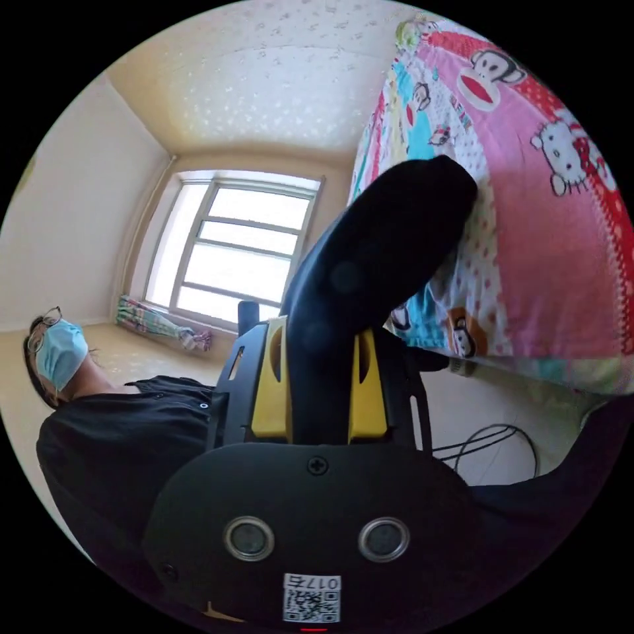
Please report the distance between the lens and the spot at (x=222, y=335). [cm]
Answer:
173
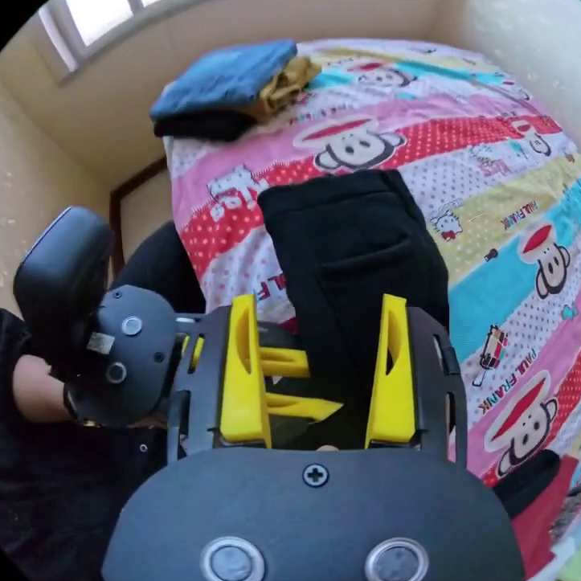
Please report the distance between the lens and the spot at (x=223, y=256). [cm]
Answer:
33
